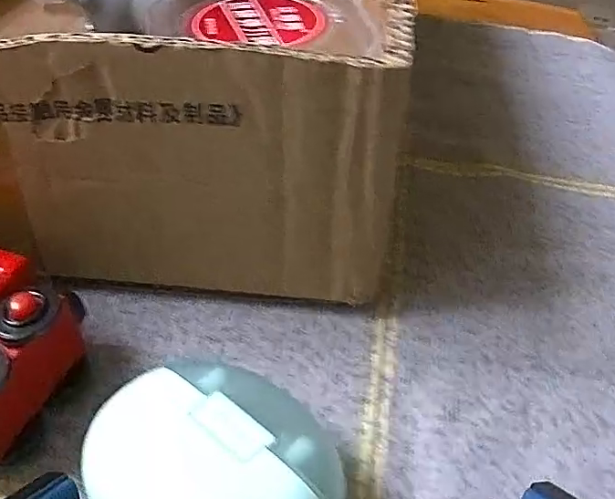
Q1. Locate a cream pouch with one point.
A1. Not in this picture

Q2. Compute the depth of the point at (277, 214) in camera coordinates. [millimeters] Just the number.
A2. 169

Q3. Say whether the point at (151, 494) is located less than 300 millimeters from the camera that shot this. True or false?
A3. True

